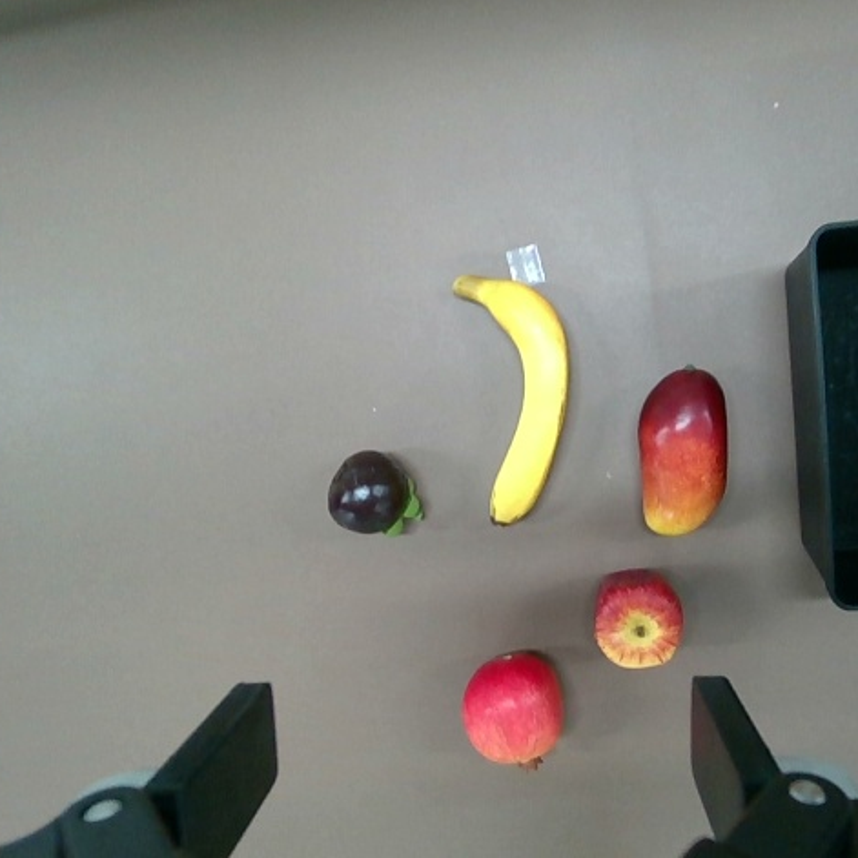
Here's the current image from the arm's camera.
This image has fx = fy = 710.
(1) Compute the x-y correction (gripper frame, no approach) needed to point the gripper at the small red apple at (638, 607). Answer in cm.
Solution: Aligning the claw with the small red apple at (638, 607) in the tool frame takes 8.4 centimeters to the right and 9.2 centimeters down.
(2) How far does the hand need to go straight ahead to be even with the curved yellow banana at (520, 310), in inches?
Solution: The curved yellow banana at (520, 310) is 14.1 inches ahead.
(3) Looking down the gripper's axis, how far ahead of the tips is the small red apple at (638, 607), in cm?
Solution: Close to 32.4 centimeters.
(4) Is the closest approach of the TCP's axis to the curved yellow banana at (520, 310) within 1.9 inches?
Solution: No
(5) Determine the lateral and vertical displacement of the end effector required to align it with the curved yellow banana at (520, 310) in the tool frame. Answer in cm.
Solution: To center the curved yellow banana at (520, 310) on the tool axis, the gripper moves 0.1 centimeters to the right and 11.7 centimeters up.
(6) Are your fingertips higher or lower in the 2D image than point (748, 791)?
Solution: The fingertips are higher in the 2D image.
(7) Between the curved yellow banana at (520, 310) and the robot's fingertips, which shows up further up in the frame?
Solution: In the frame, the curved yellow banana at (520, 310) appears further up.
